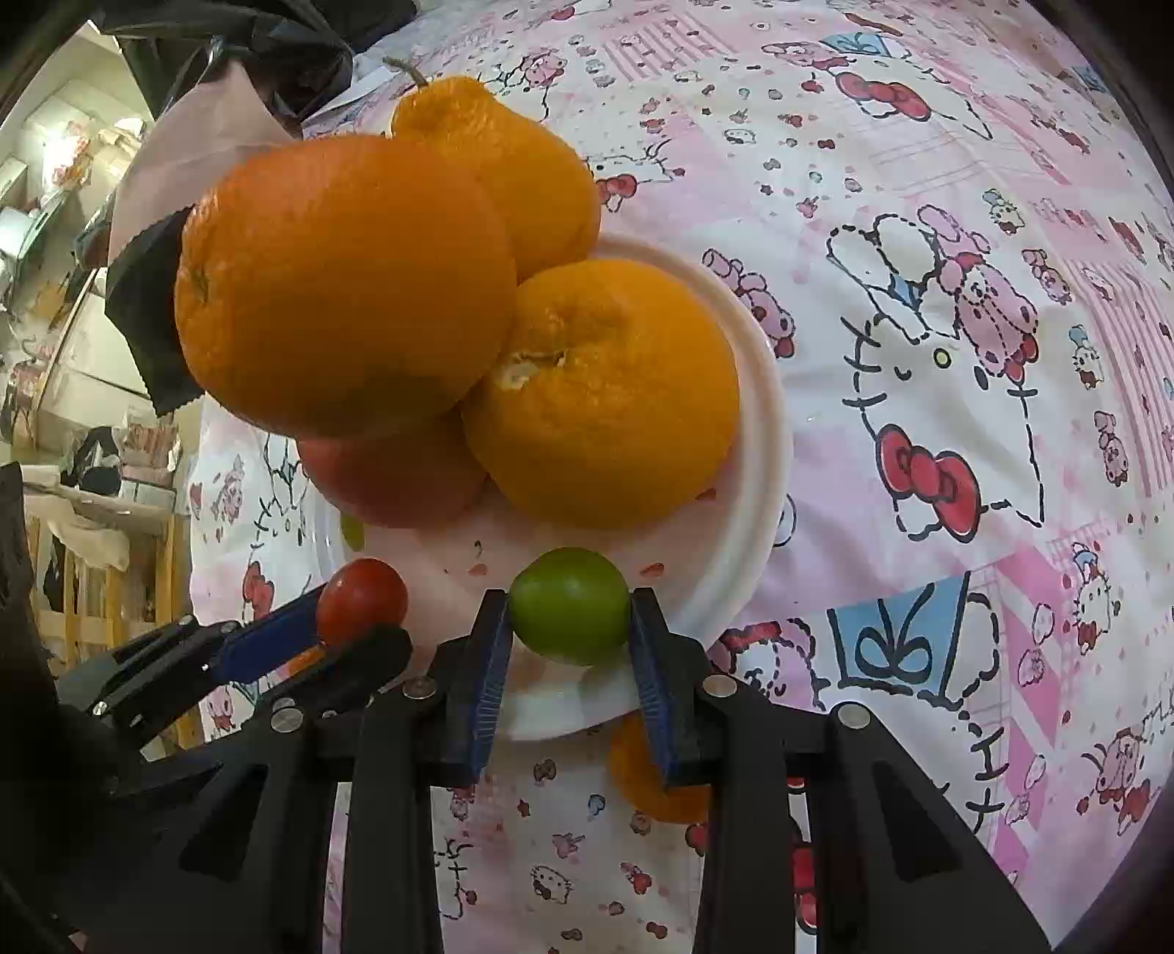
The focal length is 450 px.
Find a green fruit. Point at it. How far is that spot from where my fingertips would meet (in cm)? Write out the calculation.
Where the fingertips would meet: pixel (572, 612), depth: about 12.9 cm
Green fruit: pixel (569, 601), depth: about 10.9 cm
Forward = object depth - fingertip depth = 10.9 - 12.9 = -2.0 cm
Right of the fingertips: about -0.1 cm
Down from the fingertips: about -0.9 cm
Distance = sqrt(forward^2 + right^2 + down^2) = sqrt((-2.0)^2 + (-0.1)^2 + (-0.9)^2) = 2.2 cm
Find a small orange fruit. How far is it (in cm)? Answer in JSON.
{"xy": [605, 412], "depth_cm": 10.1}
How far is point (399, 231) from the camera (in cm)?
6.3
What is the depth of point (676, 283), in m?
0.114
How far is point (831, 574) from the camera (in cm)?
12.4
